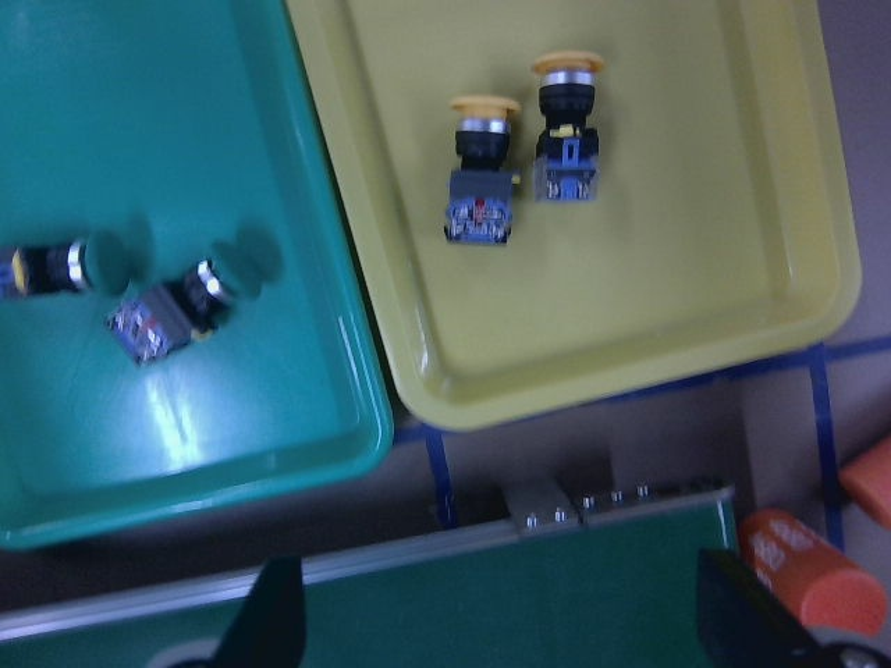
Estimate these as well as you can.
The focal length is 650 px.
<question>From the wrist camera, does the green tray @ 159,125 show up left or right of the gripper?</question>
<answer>Left</answer>
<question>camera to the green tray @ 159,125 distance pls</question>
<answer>14.1 in</answer>
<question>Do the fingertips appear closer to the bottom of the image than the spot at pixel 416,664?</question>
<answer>No</answer>
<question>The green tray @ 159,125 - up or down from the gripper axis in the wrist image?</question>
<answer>Up</answer>
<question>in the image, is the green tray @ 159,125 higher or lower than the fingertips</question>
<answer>Higher</answer>
